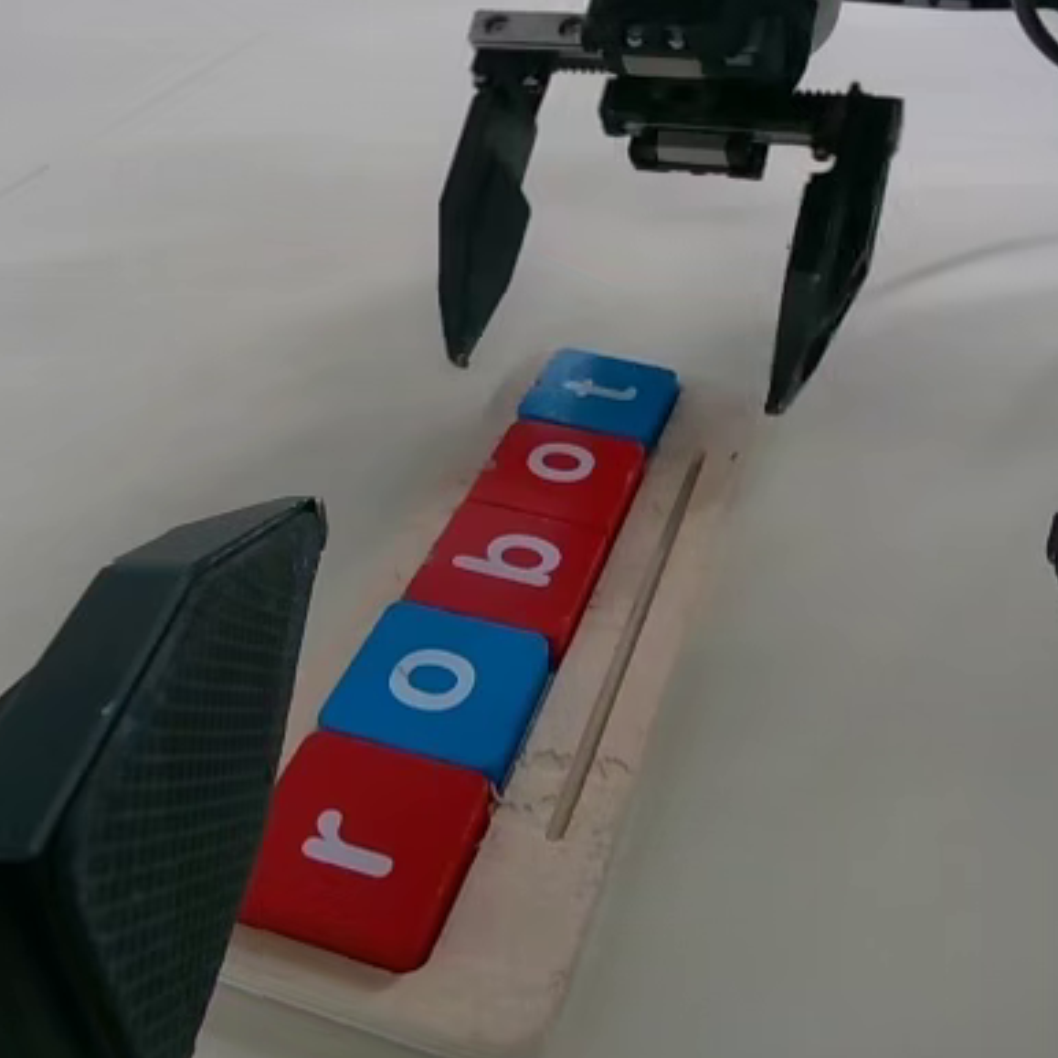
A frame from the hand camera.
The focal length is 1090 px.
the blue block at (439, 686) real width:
2.9 cm
